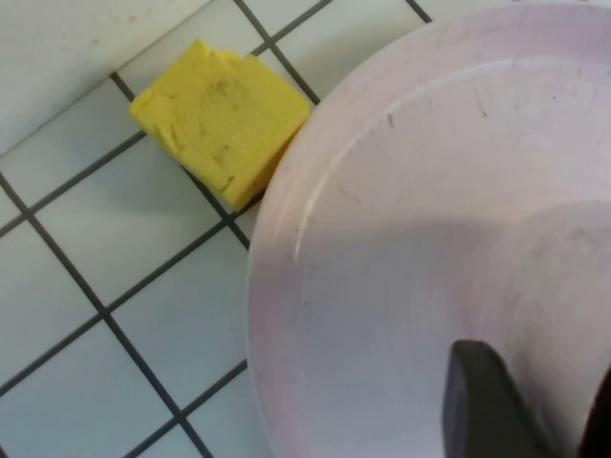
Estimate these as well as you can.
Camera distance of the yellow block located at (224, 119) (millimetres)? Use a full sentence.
From the lens, the yellow block located at (224, 119) is about 172 mm away.
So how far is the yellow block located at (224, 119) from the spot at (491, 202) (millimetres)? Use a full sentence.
The real-world distance between the yellow block located at (224, 119) and the spot at (491, 202) is approximately 87 mm.
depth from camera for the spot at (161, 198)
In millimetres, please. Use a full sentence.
Measured from the camera, the spot at (161, 198) is 199 mm away.
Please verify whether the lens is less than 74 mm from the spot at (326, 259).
no
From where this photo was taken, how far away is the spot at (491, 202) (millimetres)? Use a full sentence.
The spot at (491, 202) has a depth from the camera of 186 mm.
